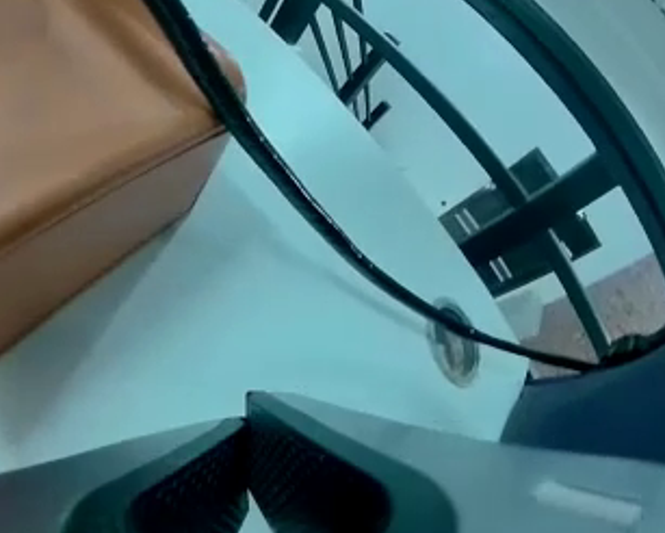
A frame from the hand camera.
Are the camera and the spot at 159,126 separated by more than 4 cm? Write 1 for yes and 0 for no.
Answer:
1
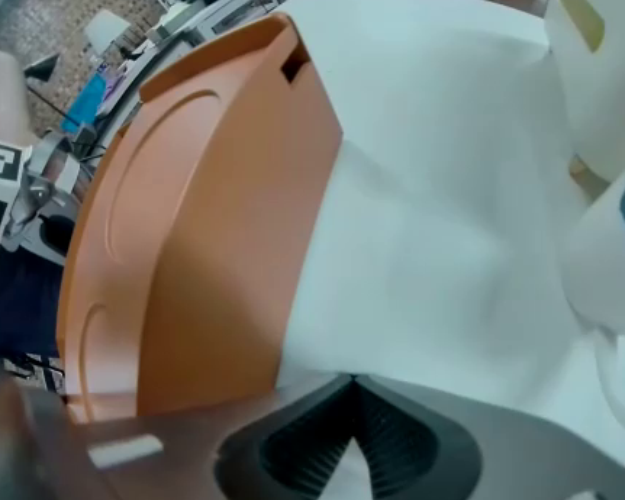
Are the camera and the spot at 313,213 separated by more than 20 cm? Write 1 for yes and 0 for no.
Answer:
0
